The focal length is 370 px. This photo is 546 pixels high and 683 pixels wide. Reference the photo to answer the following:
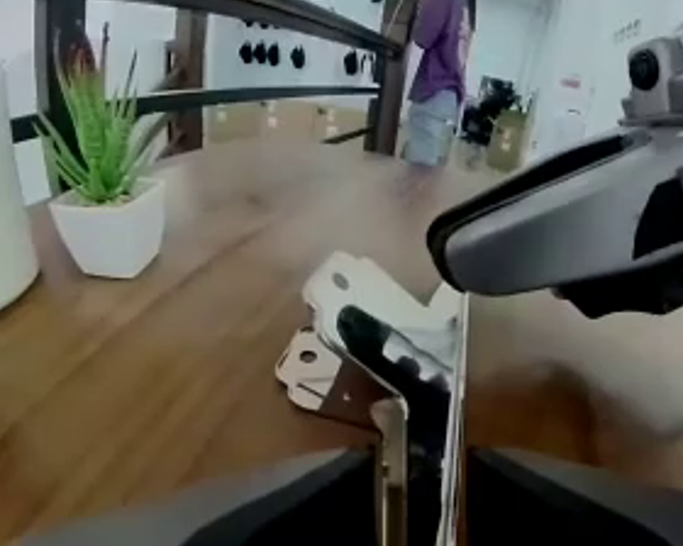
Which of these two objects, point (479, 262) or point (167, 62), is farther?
point (167, 62)

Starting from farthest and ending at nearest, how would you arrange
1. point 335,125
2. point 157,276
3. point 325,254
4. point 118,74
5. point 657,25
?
1. point 335,125
2. point 118,74
3. point 657,25
4. point 325,254
5. point 157,276

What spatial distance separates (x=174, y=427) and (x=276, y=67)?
426.0cm

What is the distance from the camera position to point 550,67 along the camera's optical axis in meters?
2.565

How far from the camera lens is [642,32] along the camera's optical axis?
1.267m

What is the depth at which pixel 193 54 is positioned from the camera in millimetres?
2128

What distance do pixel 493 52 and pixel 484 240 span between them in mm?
4663

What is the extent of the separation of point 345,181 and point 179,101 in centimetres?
42.3

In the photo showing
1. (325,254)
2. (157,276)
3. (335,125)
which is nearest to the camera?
(157,276)

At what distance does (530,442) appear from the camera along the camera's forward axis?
0.405 ft

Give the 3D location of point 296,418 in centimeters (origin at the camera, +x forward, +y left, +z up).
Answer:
(13.6, 1.8, -5.5)

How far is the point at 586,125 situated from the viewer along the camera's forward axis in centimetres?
209.1

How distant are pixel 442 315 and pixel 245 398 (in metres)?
0.096

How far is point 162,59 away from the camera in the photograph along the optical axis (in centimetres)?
214.9

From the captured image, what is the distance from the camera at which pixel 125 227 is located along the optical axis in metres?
0.196

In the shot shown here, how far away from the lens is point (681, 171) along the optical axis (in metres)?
0.071

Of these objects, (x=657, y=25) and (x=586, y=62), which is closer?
(x=657, y=25)

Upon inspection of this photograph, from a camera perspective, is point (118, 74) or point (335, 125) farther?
point (335, 125)

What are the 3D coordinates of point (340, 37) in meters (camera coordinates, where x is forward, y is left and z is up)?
(1.075, 0.027, 0.757)

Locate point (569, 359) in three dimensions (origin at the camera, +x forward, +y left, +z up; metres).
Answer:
(0.165, -0.118, -0.046)

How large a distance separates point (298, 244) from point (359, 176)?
208 millimetres

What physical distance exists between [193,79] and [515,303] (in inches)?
103.12

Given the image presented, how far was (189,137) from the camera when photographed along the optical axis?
2362 millimetres
